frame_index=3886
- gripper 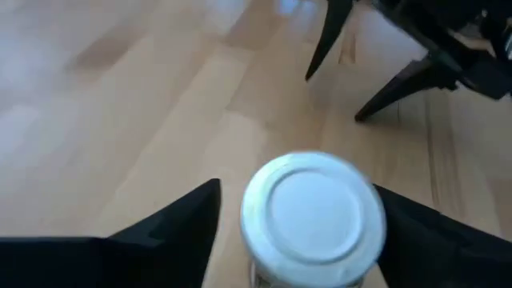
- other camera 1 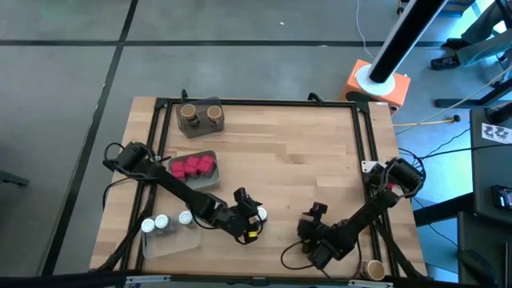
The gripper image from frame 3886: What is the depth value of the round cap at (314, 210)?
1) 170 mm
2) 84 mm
2
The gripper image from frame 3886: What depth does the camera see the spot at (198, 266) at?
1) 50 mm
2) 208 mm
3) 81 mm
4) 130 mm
3
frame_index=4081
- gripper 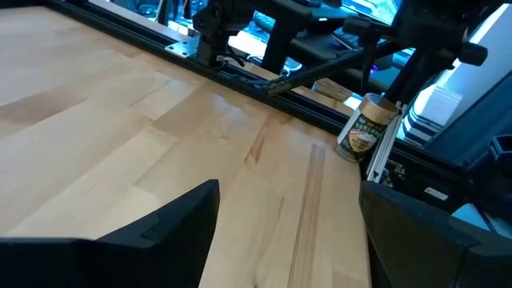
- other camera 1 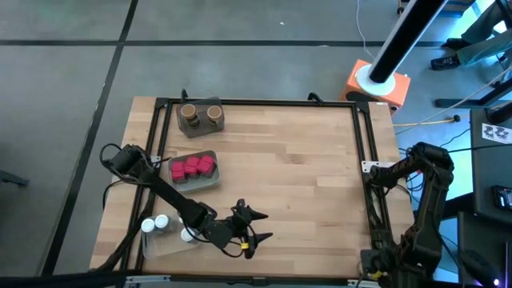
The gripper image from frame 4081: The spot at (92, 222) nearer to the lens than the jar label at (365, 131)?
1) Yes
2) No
1
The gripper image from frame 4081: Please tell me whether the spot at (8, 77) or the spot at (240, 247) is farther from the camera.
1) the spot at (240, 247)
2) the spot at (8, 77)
2
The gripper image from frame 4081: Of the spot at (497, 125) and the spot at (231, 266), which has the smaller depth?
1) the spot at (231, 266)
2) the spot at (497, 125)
1
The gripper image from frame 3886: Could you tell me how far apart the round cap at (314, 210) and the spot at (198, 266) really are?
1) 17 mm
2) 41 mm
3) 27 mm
2
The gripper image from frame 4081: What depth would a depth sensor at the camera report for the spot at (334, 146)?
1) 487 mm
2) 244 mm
1
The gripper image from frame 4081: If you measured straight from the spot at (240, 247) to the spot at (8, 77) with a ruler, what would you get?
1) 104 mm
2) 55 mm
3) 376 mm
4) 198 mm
3
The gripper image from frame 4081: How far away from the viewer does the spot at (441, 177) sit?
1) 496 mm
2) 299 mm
1
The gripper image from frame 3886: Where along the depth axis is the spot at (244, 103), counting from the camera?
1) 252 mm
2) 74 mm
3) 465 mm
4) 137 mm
1
